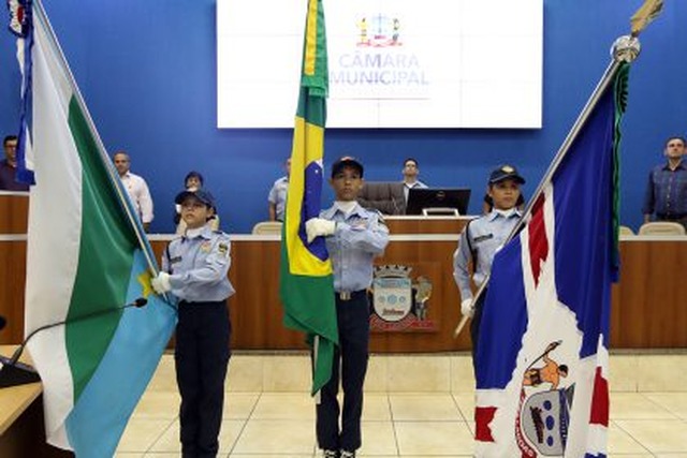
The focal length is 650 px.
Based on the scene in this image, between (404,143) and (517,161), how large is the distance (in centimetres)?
134

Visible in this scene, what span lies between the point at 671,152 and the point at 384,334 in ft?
12.1

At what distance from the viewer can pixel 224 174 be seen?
760cm

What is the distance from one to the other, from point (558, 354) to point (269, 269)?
275 cm

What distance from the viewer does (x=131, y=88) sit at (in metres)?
7.57

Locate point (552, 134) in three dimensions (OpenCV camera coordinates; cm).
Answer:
(241, -109, 749)

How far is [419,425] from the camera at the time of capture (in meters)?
3.85

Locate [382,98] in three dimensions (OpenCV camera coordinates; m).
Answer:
(0.44, -1.47, 7.29)

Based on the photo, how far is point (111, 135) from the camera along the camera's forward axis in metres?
7.57

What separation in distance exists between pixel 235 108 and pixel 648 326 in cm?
478

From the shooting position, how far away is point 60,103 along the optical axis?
75.8 inches

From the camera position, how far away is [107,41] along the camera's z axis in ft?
24.7

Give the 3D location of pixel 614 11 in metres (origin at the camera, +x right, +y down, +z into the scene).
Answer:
(3.12, -2.51, 7.49)

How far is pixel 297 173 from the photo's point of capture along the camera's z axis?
300cm

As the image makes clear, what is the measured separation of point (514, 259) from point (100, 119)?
6.34 m

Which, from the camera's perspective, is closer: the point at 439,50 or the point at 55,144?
the point at 55,144

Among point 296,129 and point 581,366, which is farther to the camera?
point 296,129

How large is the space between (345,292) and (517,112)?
4926 mm

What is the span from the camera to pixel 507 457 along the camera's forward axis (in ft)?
7.20

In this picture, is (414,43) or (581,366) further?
(414,43)

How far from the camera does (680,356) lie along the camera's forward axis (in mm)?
4559

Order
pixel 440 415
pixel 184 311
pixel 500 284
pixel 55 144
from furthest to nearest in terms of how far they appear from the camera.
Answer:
pixel 440 415 → pixel 184 311 → pixel 500 284 → pixel 55 144

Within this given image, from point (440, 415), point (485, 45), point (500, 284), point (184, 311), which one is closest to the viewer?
point (500, 284)
